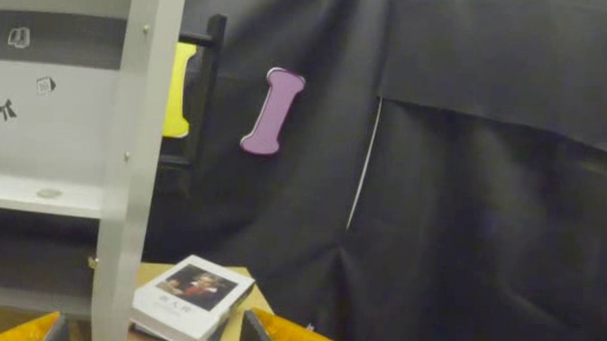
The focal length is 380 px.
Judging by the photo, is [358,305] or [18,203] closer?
[18,203]

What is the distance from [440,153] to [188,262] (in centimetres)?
75.5

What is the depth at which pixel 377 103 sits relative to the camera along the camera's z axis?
3.884 feet

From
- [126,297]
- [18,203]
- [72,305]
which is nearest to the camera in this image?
[126,297]

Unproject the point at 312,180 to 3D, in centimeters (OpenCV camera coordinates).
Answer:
(2.9, 3.7, 118.5)

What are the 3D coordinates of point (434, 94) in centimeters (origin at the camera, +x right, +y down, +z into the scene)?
(40.4, -24.0, 101.2)

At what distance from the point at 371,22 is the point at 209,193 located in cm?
81.0

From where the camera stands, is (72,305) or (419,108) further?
(419,108)

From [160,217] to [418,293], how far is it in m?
0.828

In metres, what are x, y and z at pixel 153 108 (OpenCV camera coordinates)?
(-0.086, -0.042, 0.199)

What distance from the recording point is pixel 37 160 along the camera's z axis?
1.833 ft

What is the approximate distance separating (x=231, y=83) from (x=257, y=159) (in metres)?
0.264

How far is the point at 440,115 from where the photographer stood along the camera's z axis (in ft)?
3.274

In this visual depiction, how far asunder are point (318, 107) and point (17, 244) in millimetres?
928

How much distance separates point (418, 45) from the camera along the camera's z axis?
1038mm

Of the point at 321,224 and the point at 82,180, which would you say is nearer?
the point at 82,180

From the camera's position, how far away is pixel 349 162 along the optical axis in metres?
1.206

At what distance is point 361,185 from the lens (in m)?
1.249

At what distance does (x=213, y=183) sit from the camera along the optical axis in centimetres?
105.1

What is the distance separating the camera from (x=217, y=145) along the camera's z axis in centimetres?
101.9

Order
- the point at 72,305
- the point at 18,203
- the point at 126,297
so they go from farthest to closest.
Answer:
1. the point at 72,305
2. the point at 18,203
3. the point at 126,297

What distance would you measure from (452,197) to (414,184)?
0.142m

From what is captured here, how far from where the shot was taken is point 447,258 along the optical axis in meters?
0.960
